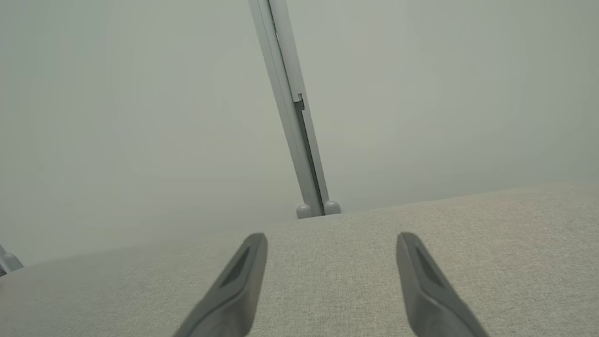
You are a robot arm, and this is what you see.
How far into the scene is the spot at (286, 160), counting from the camera?
a: 1.528 m
b: 0.206 m
c: 0.401 m
d: 0.783 m
d
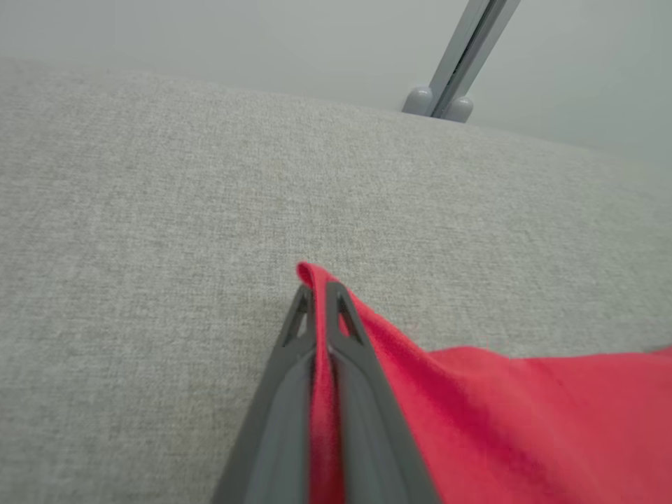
How far into the scene is the spot at (186, 277), counting from the camera?
a: 0.068 m
b: 0.121 m
b
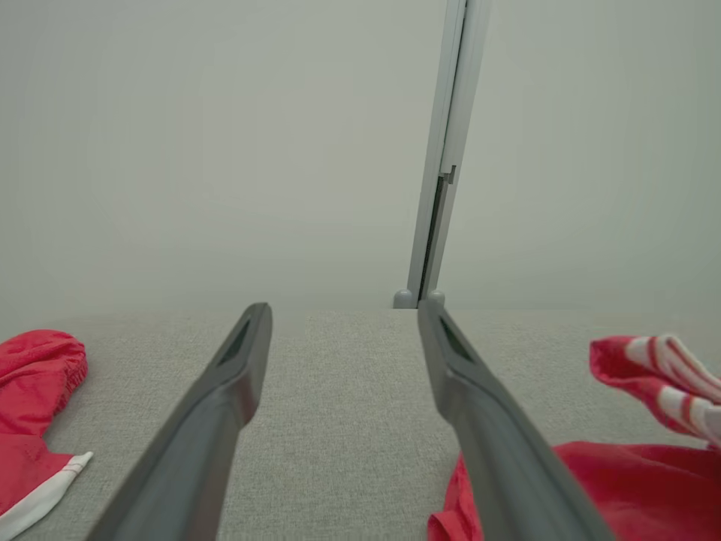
How far into the scene is the spot at (496, 61), counting from the camera?
a: 0.644 m
b: 0.259 m
c: 1.016 m
d: 0.408 m
a
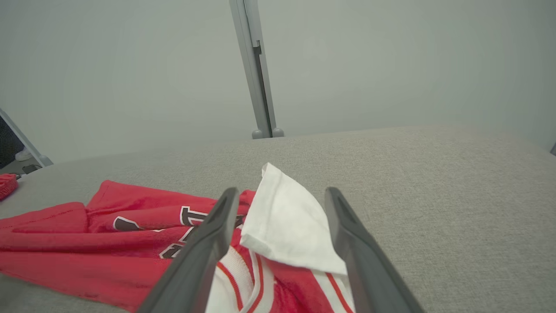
How far into the scene is the spot at (279, 147), counting from the camera?
a: 0.244 m
b: 0.372 m
b
